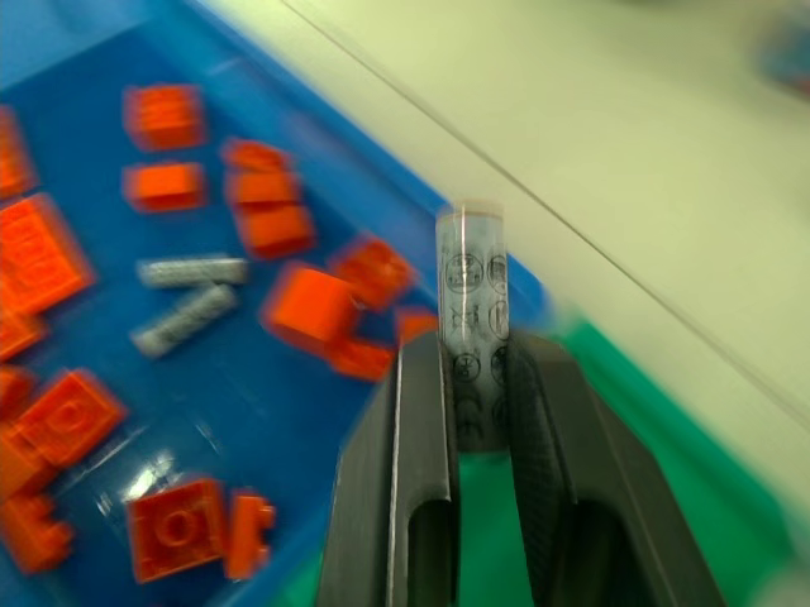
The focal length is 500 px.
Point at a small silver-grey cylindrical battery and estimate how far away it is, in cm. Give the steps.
Position in the image: (471, 252)
Edge pixels: (439, 328), (507, 326)
Size in the image = √((507 − 439)² + (328 − 326)²) = 68 px
Real size ≈ 1.2 cm
Distance = focal length × real size / size in the image = 500 × 1.2 / 68 = 8.8 cm
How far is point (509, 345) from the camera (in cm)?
8.8
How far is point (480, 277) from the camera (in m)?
0.091
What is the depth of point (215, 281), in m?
0.249
